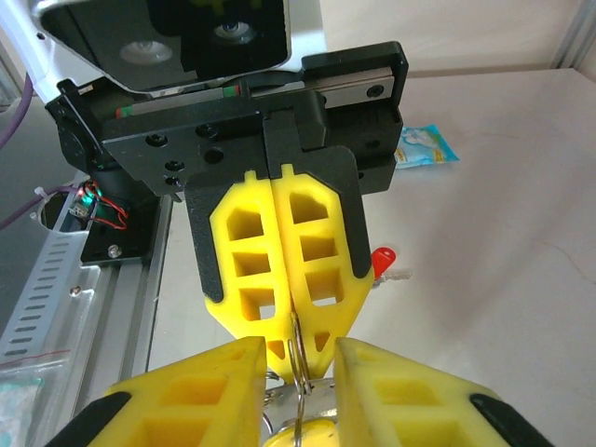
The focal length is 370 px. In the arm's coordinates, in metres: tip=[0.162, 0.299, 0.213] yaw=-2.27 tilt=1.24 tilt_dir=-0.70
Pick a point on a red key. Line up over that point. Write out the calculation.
Red key: at (383, 257)
Spot straight below the gripper: (301, 373)
Error right in the picture ≈ 0.084 m
Error up in the picture ≈ 0.194 m
Picture right, in the arm's axes = (cos(yaw), sin(yaw)) = (cos(-2.27), sin(-2.27)) = (-0.644, -0.765)
Picture up, in the arm's axes = (-sin(yaw), cos(yaw)) = (0.765, -0.644)
Move = error right × picture right + error up × picture up = 0.084 × (-0.644, -0.765) + 0.194 × (0.765, -0.644) = (0.094, -0.189) m
Goal = tip + move = (0.162, 0.299) + (0.094, -0.189) = (0.256, 0.110) m
Length of the move = √(0.094² + (-0.189)²) = 0.211 m
Already lined up (within 0.02 m)? 0.211 ≥ 0.02, so no
